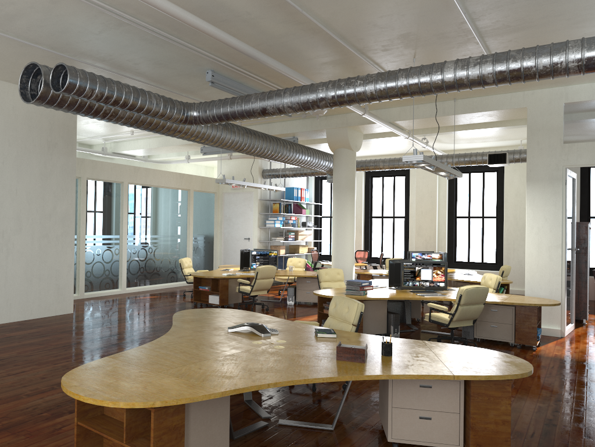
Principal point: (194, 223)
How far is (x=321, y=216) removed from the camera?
62.2 feet

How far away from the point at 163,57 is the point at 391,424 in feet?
19.7

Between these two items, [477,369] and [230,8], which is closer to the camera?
[477,369]

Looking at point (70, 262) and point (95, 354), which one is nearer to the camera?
point (95, 354)

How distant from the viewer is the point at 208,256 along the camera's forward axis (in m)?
17.3

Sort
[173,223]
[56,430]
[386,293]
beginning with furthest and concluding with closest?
[173,223], [386,293], [56,430]

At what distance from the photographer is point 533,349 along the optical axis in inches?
315

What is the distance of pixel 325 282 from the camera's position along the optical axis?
1061cm

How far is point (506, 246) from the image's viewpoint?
15589 mm

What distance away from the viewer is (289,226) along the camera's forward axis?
17320 mm

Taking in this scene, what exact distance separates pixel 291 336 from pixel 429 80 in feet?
10.5

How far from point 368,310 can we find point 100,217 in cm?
739

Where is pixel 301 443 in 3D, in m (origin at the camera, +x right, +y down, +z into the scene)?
(0.91, 1.87, 4.38)

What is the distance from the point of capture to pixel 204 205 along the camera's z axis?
1708cm

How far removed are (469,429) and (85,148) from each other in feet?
42.9

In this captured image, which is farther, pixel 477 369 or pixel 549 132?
pixel 549 132

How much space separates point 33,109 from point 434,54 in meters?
7.06

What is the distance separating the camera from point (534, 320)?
7980 millimetres

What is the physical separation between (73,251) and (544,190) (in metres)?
9.04

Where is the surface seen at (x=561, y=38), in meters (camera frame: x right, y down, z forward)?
(4.92, -2.48, 6.93)

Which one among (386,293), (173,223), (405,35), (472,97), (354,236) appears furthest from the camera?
(173,223)

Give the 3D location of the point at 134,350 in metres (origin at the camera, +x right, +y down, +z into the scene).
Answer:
(-0.52, 1.11, 4.49)

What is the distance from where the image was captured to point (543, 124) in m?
9.32
